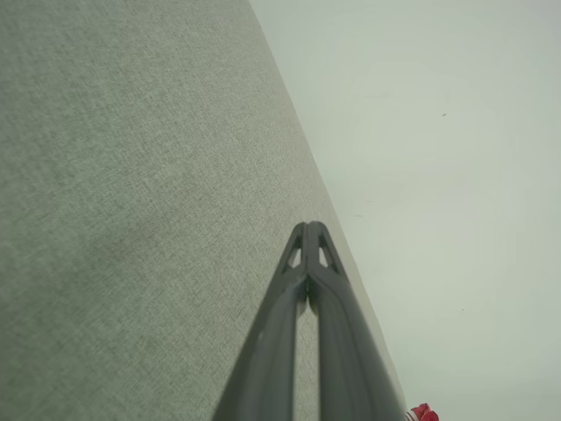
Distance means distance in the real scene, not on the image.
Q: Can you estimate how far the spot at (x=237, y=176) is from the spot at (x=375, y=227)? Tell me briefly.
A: Somewhere around 52.0 cm.
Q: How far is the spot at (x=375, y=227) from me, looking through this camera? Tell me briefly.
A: Estimated at 66.1 cm.
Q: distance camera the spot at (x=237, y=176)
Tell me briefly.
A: 21.3 cm from the camera.
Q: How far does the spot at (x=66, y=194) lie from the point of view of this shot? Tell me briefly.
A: Somewhere near 11.8 cm.
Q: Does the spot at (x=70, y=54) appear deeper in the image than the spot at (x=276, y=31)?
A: No
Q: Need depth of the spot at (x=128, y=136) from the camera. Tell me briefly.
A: 14.7 cm.
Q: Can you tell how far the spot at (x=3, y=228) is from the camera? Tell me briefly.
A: Roughly 10.0 cm from the viewpoint.
